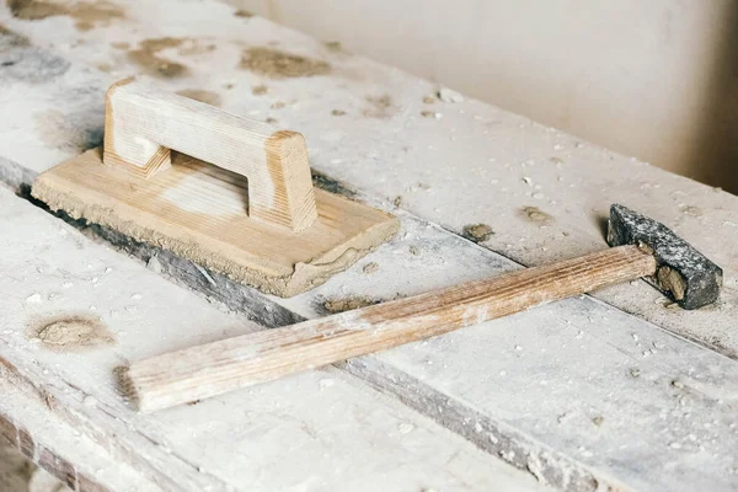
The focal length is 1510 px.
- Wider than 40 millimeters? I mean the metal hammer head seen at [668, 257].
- no
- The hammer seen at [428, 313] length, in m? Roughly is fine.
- I'd put the hammer seen at [428, 313] at 0.28 meters.
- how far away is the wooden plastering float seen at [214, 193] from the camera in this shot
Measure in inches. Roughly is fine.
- It's 32 inches away.
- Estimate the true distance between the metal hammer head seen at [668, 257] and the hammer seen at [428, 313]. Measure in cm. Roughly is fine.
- I get 14 centimeters.
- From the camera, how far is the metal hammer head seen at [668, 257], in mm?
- Its depth is about 773 millimeters.
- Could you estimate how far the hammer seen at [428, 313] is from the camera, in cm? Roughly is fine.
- The camera is 73 centimeters from the hammer seen at [428, 313].
